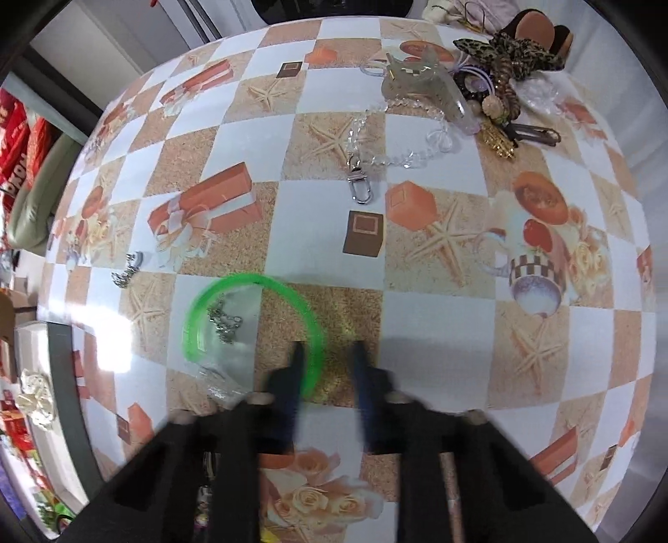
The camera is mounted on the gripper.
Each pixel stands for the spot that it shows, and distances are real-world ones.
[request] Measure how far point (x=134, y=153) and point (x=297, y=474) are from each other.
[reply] approx 0.318 meters
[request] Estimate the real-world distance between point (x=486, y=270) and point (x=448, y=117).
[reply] Roughly 0.114 meters in a straight line.
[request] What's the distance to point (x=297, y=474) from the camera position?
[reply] Depth: 0.121 meters.
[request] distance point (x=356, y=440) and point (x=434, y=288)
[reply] They're about 0.093 meters apart.
